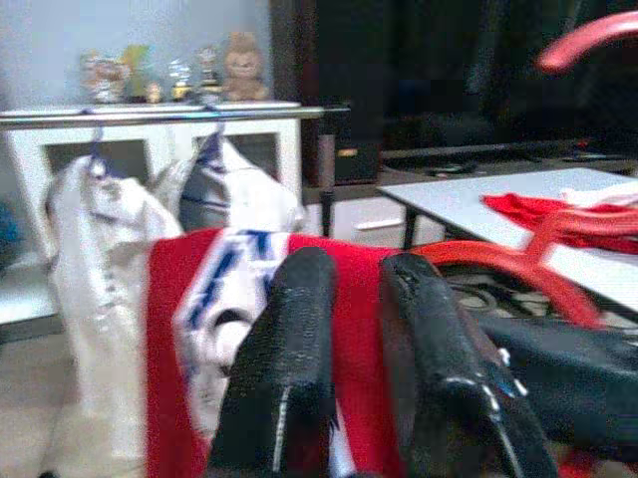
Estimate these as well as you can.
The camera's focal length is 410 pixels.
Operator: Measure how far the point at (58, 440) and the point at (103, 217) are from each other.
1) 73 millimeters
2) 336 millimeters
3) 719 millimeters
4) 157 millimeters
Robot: 3) 719 millimeters
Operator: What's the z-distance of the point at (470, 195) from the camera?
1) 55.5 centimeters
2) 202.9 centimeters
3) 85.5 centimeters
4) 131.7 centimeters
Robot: 3) 85.5 centimeters
